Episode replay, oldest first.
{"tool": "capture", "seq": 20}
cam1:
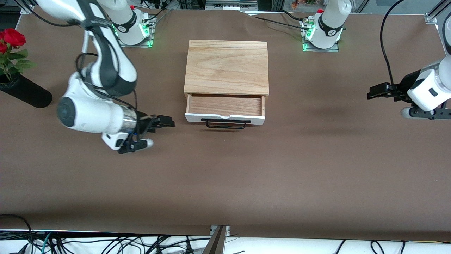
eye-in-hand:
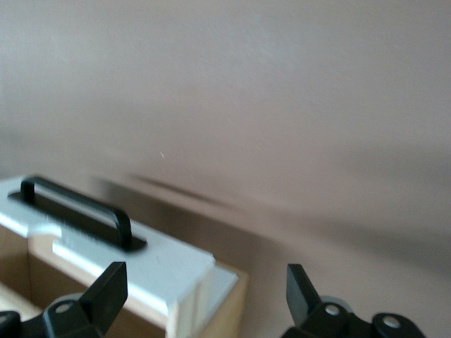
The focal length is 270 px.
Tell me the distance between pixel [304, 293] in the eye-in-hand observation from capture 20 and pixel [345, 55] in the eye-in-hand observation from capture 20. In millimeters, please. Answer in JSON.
{"estimate_mm": 250}

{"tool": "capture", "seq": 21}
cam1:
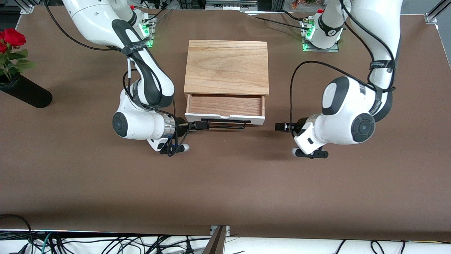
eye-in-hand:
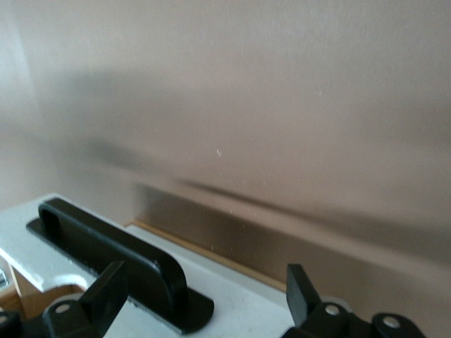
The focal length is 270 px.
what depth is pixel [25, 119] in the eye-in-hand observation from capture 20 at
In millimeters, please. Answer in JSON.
{"estimate_mm": 540}

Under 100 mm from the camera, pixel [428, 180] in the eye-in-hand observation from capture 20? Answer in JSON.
{"estimate": false}

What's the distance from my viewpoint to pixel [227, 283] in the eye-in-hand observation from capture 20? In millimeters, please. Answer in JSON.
{"estimate_mm": 369}

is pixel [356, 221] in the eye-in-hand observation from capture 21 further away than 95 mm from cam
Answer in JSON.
{"estimate": true}

